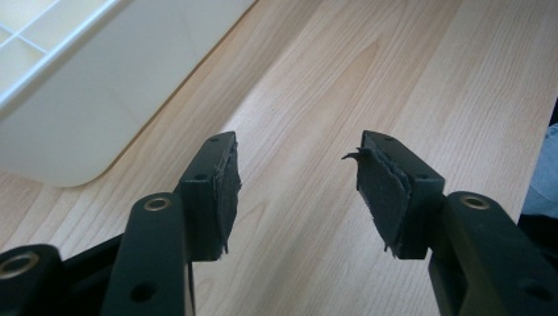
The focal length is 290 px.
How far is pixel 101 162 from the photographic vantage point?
16.1 centimetres

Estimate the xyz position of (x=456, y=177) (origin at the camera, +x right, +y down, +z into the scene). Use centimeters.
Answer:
(10.5, 1.1, 16.9)

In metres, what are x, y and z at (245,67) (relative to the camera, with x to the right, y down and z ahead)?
(-0.024, -0.063, 0.200)

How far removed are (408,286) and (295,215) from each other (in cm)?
6.8

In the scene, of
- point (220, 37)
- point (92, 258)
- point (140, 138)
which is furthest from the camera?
point (220, 37)

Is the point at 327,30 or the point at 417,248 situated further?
the point at 327,30

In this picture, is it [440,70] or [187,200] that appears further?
[440,70]

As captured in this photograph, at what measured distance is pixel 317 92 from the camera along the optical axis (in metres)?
0.192

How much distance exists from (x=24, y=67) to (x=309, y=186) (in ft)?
0.572

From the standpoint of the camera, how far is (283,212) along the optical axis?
0.161 metres

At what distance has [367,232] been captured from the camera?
0.157 m

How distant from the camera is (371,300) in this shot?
0.471 ft

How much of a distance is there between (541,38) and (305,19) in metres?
0.173

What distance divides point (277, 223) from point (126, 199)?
88mm

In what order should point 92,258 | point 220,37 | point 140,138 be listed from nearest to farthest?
1. point 92,258
2. point 140,138
3. point 220,37

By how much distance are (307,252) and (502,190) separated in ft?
0.394

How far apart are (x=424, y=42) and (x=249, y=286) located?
0.666 ft

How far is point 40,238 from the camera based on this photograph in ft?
0.513

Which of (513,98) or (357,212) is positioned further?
(513,98)

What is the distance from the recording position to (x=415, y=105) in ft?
0.614

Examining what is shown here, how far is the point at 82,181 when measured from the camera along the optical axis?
0.160 metres

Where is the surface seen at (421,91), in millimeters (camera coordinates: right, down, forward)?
(96, -45, 191)

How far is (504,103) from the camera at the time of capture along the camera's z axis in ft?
0.616
